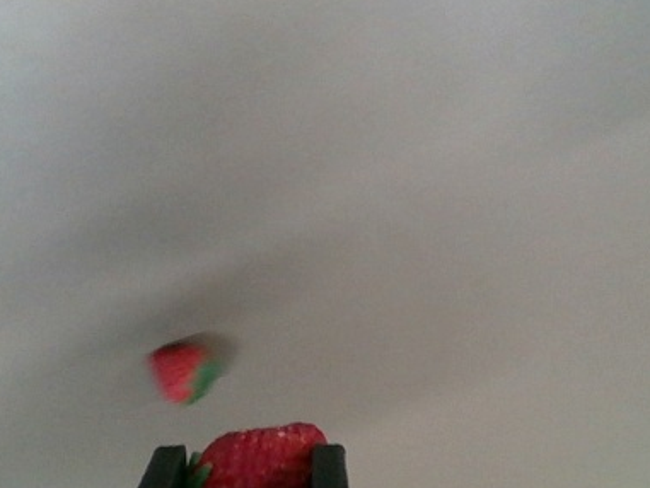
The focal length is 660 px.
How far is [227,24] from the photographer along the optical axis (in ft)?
0.94

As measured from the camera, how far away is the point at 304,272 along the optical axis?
0.35 m

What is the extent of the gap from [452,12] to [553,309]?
16.8 cm

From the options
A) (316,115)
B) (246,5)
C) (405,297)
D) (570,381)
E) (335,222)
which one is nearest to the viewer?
(246,5)

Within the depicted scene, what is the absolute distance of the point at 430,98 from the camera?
30.3 cm

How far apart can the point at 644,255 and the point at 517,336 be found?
0.08m

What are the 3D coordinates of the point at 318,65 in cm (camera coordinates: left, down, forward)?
(0.3, -8.0, 29.5)

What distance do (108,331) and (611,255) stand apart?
0.27 m

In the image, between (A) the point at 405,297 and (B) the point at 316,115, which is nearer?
(B) the point at 316,115

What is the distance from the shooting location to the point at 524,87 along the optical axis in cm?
30.1

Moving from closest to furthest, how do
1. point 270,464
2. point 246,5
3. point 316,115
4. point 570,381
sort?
1. point 270,464
2. point 246,5
3. point 316,115
4. point 570,381

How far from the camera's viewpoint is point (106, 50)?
29.0 cm

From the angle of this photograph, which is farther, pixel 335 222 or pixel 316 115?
pixel 335 222

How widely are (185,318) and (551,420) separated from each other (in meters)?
0.22

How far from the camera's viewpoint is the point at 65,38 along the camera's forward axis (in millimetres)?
287

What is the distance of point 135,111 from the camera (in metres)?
0.30

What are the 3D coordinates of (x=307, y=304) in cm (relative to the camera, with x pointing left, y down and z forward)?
(0.9, 3.2, 35.6)

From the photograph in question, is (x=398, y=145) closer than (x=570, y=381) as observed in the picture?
Yes

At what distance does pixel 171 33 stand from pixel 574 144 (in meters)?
0.19

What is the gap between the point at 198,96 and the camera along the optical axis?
30.1 cm

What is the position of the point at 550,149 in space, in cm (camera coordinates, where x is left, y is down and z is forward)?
(-10.6, -4.5, 31.5)

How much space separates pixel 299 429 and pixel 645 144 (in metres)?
0.24

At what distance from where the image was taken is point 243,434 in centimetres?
15.8
